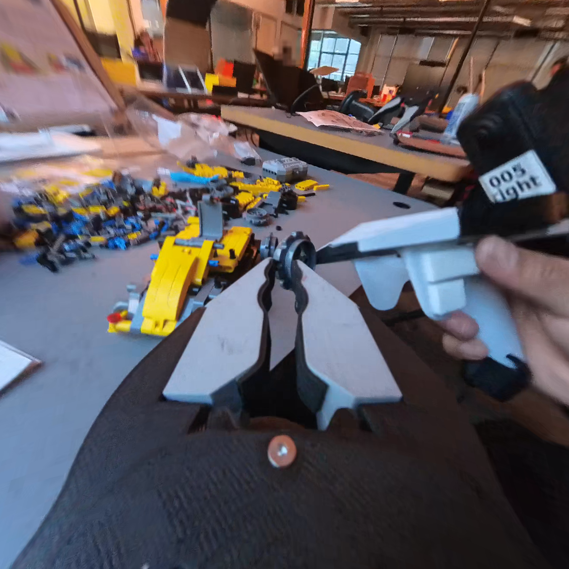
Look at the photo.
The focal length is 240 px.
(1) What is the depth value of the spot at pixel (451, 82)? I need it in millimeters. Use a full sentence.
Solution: The range from the camera to the spot at pixel (451, 82) is 3139 millimeters.
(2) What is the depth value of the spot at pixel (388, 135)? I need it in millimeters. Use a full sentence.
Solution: The range from the camera to the spot at pixel (388, 135) is 687 millimeters.
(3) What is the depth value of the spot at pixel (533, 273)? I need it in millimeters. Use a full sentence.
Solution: The range from the camera to the spot at pixel (533, 273) is 124 millimeters.
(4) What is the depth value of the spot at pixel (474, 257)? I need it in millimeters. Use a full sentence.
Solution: The range from the camera to the spot at pixel (474, 257) is 133 millimeters.
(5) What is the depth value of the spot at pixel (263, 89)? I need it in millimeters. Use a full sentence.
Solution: The range from the camera to the spot at pixel (263, 89) is 4045 millimeters.
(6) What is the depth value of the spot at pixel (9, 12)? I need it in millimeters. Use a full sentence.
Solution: The range from the camera to the spot at pixel (9, 12) is 386 millimeters.
